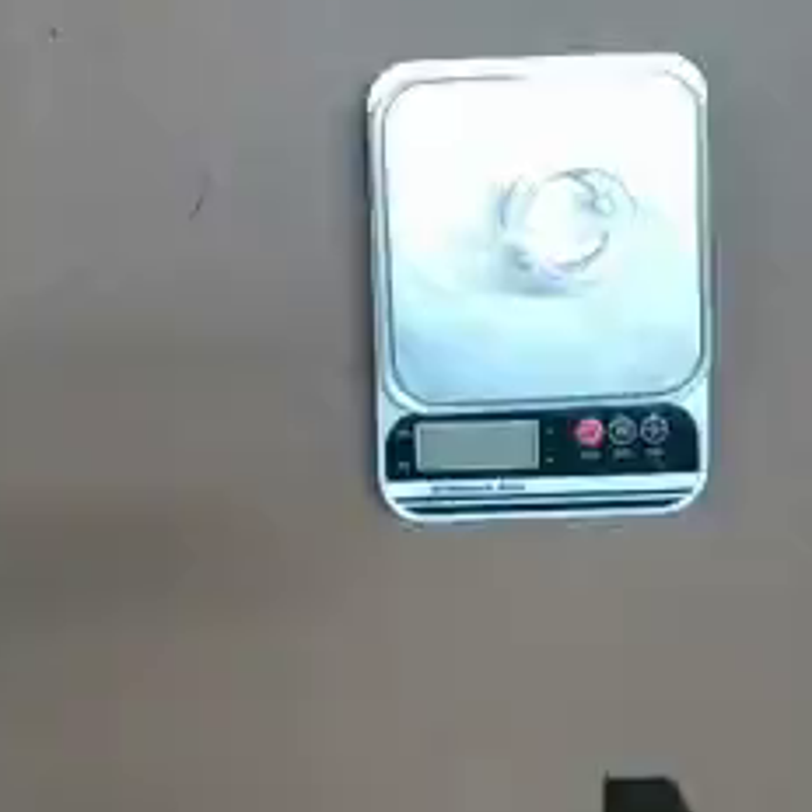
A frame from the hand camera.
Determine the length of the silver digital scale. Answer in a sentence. It measures roughly 7.9 inches.
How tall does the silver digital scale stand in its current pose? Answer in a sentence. It's 1.3 inches tall.
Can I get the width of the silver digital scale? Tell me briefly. Probably around 5.6 inches.
